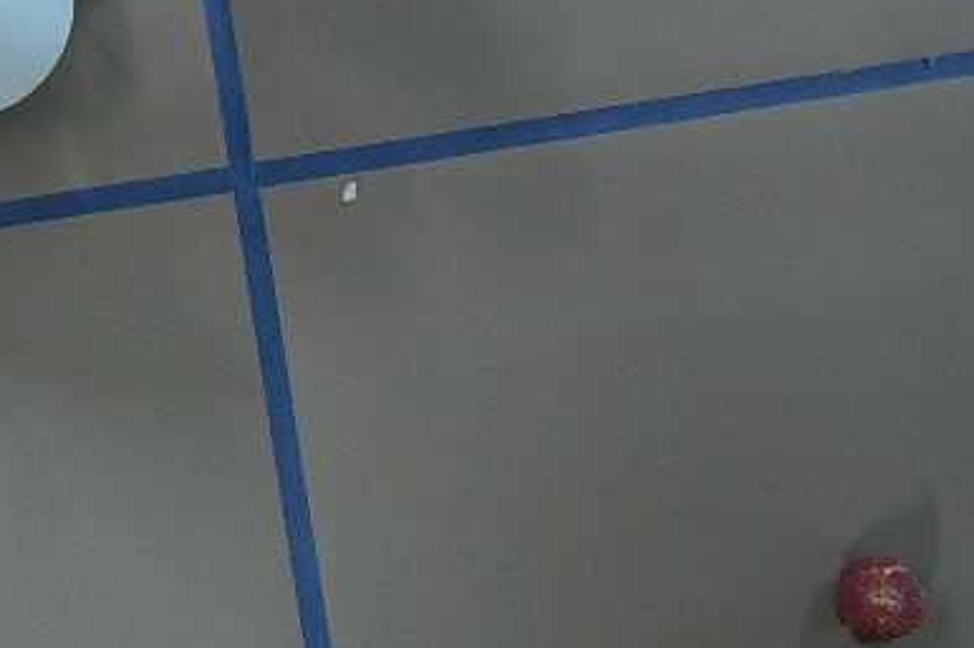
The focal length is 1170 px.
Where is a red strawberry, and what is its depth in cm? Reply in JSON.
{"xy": [879, 598], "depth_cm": 41.2}
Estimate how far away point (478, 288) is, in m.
0.443
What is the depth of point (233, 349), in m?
0.440
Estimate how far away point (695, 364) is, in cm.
44.4
